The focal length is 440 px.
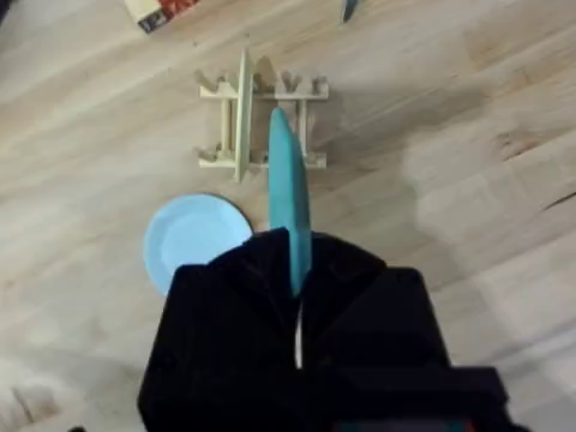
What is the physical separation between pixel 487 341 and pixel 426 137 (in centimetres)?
21.4

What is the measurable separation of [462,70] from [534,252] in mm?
194

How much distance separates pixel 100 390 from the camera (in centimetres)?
47.3

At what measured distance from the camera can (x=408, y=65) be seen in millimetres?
431

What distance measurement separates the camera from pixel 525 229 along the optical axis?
1.415ft

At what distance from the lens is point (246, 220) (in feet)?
1.471

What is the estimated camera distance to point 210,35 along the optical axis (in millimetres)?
443

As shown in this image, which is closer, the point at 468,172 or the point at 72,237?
the point at 468,172

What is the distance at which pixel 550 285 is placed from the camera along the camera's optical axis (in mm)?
432

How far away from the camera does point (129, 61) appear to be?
45.0 centimetres

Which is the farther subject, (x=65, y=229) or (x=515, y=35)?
(x=65, y=229)

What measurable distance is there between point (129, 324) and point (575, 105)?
1.645 feet

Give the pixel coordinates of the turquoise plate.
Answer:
[288,193]

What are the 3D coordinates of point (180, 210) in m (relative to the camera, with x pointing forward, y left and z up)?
(0.449, 0.109, 0.006)

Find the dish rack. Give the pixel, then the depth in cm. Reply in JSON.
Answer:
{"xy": [261, 120], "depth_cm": 43.9}

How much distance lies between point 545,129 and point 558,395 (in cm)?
26.6

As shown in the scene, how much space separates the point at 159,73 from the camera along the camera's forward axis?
44.9 centimetres

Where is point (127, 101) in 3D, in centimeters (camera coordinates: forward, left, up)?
(45.3, 16.5, 11.8)
